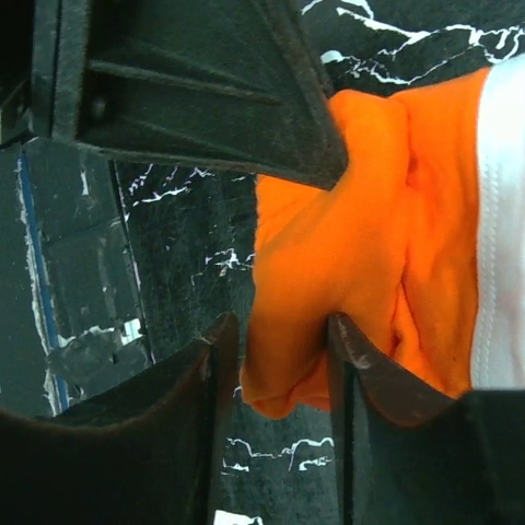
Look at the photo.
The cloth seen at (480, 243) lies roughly 64 millimetres from the fingertips.
